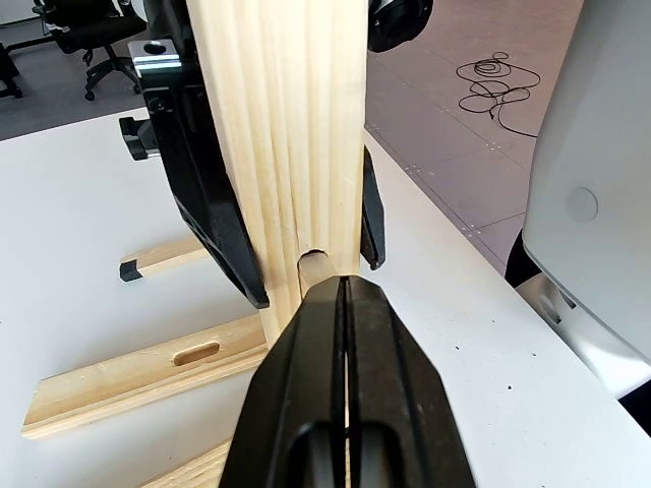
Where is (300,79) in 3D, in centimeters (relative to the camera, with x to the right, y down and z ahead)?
(-0.9, -5.0, 8.3)

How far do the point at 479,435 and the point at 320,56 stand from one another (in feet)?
0.691

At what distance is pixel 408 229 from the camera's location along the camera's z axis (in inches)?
11.79

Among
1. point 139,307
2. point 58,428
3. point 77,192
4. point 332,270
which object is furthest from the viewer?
point 77,192

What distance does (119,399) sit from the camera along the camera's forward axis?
0.618ft

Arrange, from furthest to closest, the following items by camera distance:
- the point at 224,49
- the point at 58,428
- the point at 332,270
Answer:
the point at 58,428 > the point at 332,270 > the point at 224,49

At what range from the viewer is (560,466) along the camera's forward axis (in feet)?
0.576

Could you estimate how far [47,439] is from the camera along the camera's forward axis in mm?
186

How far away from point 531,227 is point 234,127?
208 millimetres

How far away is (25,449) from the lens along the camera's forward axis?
182mm

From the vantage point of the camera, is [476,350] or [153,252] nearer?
[476,350]

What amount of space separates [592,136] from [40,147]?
1.919 ft

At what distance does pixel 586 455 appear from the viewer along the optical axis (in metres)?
0.178

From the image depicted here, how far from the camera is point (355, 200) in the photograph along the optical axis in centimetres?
10.7

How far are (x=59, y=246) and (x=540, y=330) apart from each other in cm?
42.2

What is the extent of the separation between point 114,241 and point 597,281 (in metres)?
0.381

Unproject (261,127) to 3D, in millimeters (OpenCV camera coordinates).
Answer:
(-21, -39, 88)

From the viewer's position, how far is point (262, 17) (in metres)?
0.073

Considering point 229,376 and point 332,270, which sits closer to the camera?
point 332,270

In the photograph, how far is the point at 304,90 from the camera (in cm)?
8.5

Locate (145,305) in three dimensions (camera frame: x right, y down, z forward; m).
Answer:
(-0.151, 0.033, 0.247)

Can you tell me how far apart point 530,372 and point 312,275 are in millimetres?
184

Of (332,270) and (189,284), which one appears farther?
(189,284)
